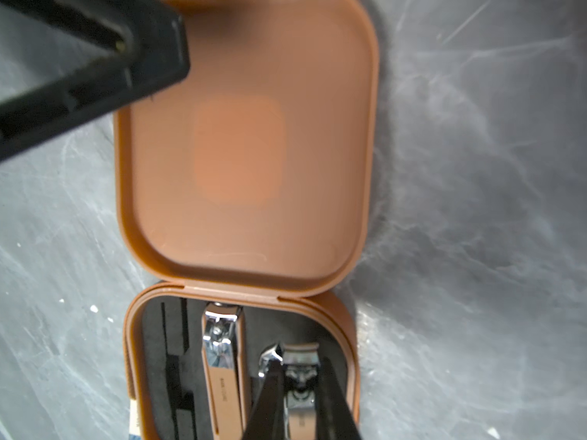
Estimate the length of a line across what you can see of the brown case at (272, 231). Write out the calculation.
Actual size ≈ 10.9 cm
Edges: (121, 231), (366, 231)
Apparent size = 366 - 121 = 245 px
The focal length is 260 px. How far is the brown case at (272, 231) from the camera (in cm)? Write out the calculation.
Distance from the camera = focal length · actual size / apparent size = 260 · 10.9 / 245 = 11.6 cm
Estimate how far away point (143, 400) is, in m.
0.13
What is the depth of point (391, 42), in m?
0.10
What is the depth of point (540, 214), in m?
0.10
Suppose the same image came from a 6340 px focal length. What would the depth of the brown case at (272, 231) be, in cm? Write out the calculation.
Distance from the camera = focal length · actual size / apparent size = 6340 · 10.9 / 245 = 282.1 cm
